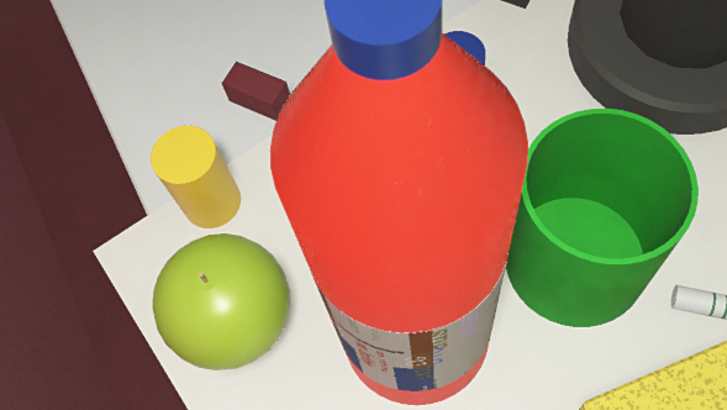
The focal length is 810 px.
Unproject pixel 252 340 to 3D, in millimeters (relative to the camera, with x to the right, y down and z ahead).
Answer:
(-60, 73, 438)

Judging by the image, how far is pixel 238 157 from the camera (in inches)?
21.46

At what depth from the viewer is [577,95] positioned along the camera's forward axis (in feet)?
1.780

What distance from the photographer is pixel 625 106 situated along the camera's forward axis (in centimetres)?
51.5

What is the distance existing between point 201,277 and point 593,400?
0.219m

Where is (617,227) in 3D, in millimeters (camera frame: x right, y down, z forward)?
(157, 14, 497)

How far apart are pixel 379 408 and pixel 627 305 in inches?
6.06

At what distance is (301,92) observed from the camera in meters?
0.253

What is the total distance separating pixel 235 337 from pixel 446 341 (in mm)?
134

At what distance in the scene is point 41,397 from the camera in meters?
1.057

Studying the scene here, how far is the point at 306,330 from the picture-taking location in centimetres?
49.1

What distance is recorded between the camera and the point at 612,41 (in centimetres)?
51.7

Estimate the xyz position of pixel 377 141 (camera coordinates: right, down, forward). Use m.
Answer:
(0.004, -0.018, 0.228)

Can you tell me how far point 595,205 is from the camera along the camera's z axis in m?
0.504

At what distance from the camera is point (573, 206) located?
1.657ft
